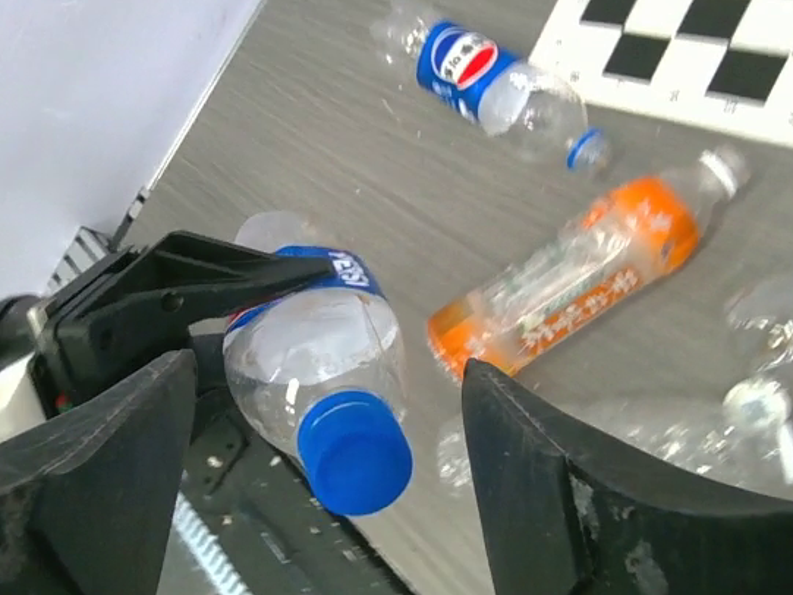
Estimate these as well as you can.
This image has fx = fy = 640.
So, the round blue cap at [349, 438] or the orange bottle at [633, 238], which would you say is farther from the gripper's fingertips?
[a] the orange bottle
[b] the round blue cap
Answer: a
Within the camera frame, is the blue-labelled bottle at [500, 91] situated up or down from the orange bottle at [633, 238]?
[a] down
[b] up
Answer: b
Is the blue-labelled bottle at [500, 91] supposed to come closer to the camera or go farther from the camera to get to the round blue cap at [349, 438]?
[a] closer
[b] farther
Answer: a
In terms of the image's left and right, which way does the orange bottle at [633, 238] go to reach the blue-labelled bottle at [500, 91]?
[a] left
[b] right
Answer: a
